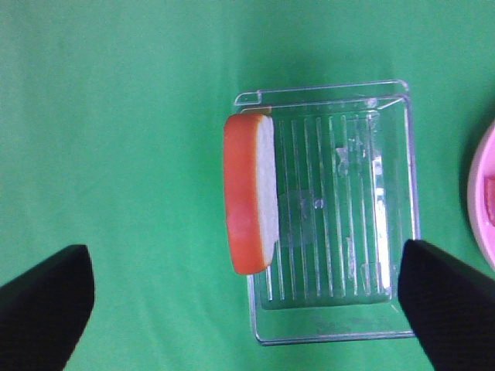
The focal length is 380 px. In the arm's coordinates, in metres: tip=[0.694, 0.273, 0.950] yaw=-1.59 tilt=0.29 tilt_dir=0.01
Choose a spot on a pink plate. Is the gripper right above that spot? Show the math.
Pink plate: at (482, 173)
Going straight down, the gripper lands at: (244, 214)
Gap right in the picture ≈ 0.193 m
Gap up in the picture ≈ 0.017 m
Picture right, in the arm's axes = (cos(yaw), sin(yaw)) = (cos(-1.59), sin(-1.59)) = (-0.019, -1.000)
Picture up, in the arm's axes = (-sin(yaw), cos(yaw)) = (1.000, -0.019)
Move = gap right · picture right + gap up · picture up = 0.193 · (-0.019, -1.000) + 0.017 · (1.000, -0.019) = (0.013, -0.193) m
Goal = tip + move = (0.694, 0.273) + (0.013, -0.193) = (0.707, 0.080) m
Length of the move = √(0.013² + (-0.193)²) = 0.193 m
Lined up (within 0.02 m)? 0.193 ≥ 0.02, so no
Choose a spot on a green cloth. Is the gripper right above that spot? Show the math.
Green cloth: at (119, 90)
Going straight down, the gripper lands at: (244, 214)
Gap right in the picture ≈ -0.110 m
Gap up in the picture ≈ 0.082 m
Picture right, in the arm's axes = (cos(yaw), sin(yaw)) = (cos(-1.59), sin(-1.59)) = (-0.019, -1.000)
Picture up, in the arm's axes = (-sin(yaw), cos(yaw)) = (1.000, -0.019)
Move = gap right · picture right + gap up · picture up = -0.110 · (-0.019, -1.000) + 0.082 · (1.000, -0.019) = (0.084, 0.108) m
Goal = tip + move = (0.694, 0.273) + (0.084, 0.108) = (0.778, 0.381) m
Length of the move = √(0.084² + 0.108²) = 0.137 m
Lined up (within 0.02 m)? 0.137 ≥ 0.02, so no
